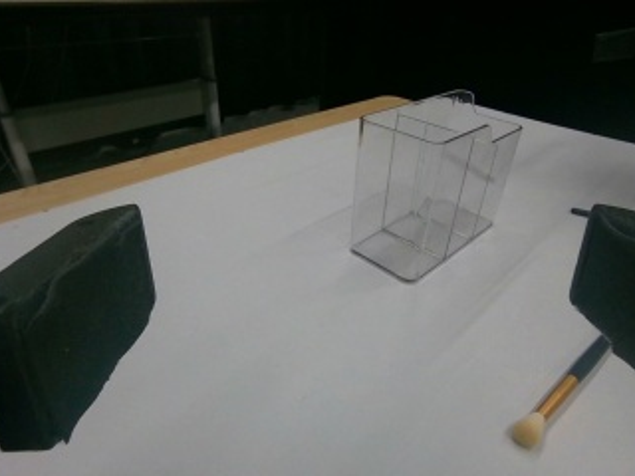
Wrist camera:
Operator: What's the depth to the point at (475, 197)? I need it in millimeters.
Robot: ~305 mm
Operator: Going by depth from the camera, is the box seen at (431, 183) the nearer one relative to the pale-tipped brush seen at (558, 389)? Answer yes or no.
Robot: no
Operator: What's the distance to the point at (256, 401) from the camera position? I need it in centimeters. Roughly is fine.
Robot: ~21 cm
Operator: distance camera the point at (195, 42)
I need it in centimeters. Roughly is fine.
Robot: ~185 cm
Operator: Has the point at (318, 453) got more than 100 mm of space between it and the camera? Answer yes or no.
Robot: yes
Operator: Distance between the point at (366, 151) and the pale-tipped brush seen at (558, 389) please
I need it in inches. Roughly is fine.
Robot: ~7 in
